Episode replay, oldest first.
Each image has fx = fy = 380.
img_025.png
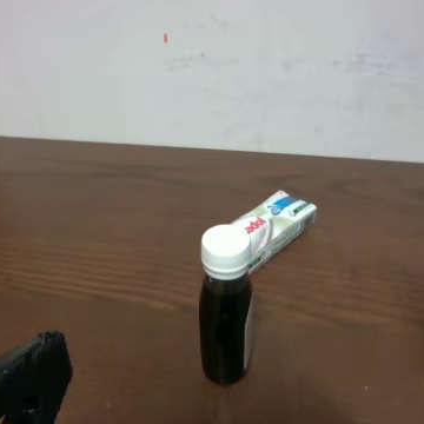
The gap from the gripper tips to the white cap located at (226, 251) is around 0.13 m.
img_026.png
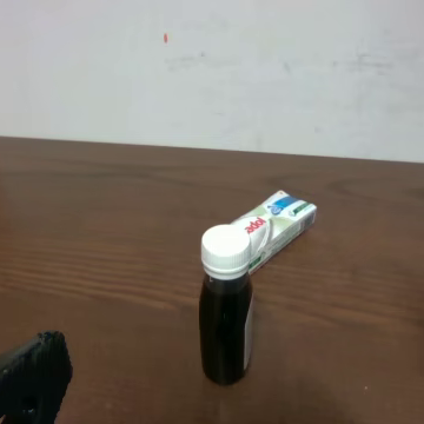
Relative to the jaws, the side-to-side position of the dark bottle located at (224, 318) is 0.01 m left.
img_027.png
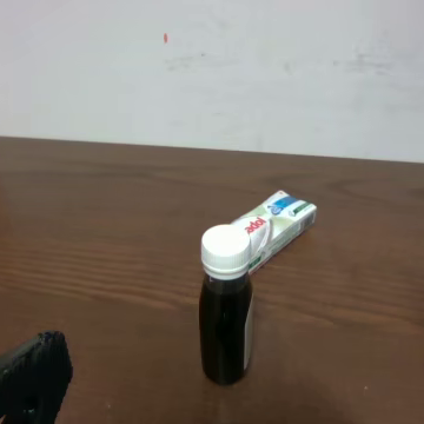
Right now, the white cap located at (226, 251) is 0.13 m from the gripper tips.
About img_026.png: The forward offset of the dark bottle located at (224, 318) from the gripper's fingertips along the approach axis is 0.12 m.
